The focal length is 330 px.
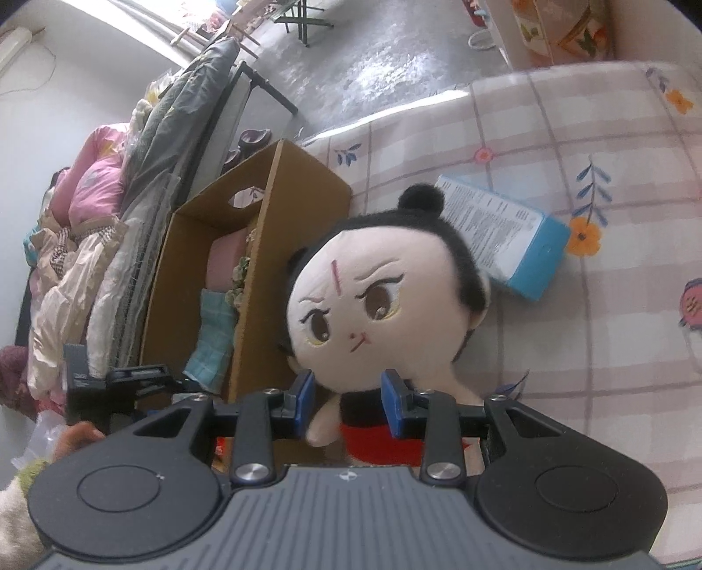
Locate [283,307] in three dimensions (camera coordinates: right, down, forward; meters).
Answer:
(-0.055, 0.006, 0.273)

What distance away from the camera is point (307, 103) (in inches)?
50.60

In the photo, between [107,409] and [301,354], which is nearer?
[301,354]

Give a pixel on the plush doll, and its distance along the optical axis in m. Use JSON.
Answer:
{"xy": [372, 303], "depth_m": 0.188}

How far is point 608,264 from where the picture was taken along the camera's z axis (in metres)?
0.189

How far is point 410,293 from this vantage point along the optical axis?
0.182 metres

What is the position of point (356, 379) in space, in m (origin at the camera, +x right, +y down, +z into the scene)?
(0.004, 0.049, 0.199)

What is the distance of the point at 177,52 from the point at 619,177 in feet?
10.695

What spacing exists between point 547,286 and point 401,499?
0.221 meters

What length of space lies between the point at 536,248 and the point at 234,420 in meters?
0.221

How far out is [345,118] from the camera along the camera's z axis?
109.0 cm

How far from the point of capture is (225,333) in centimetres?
43.0

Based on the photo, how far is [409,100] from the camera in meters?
0.927

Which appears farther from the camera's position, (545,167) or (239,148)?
(239,148)

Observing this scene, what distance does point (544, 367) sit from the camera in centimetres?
20.4

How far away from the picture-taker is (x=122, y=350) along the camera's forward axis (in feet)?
2.116

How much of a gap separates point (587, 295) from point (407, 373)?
0.490ft

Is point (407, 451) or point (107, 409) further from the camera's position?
point (107, 409)
